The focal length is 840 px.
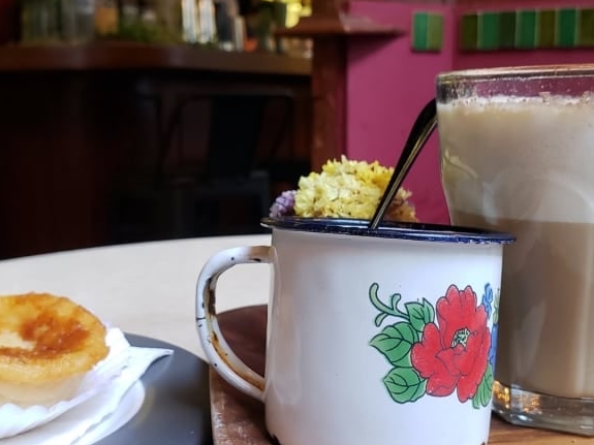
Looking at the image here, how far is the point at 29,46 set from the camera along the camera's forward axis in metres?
2.48

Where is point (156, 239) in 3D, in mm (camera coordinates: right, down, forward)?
(-441, 52, 2609)

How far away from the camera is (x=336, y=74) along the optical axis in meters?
2.01

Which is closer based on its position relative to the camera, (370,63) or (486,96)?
(486,96)

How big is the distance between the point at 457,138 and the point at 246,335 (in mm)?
237

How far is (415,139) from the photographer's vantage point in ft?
1.68

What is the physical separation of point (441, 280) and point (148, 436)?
0.18 meters

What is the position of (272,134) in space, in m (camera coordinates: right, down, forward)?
(-0.10, -0.36, 3.40)

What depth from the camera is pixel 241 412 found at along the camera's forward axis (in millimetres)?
487

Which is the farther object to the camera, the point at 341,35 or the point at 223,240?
the point at 341,35

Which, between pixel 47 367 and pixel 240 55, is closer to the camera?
pixel 47 367

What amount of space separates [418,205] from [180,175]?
1173 mm

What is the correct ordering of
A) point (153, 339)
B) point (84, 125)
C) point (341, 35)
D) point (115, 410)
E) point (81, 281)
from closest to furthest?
point (115, 410)
point (153, 339)
point (81, 281)
point (341, 35)
point (84, 125)

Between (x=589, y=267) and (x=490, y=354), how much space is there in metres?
0.11

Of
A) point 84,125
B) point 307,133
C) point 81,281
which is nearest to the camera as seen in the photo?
point 81,281

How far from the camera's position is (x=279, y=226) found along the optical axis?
0.43 metres

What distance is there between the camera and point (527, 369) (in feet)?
1.72

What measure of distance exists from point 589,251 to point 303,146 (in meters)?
3.11

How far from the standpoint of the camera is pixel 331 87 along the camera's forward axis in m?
2.02

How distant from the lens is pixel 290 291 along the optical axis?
0.43 metres

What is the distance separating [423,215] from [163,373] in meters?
1.15

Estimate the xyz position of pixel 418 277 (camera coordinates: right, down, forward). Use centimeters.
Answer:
(6, 3, 40)

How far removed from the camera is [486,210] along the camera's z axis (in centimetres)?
52
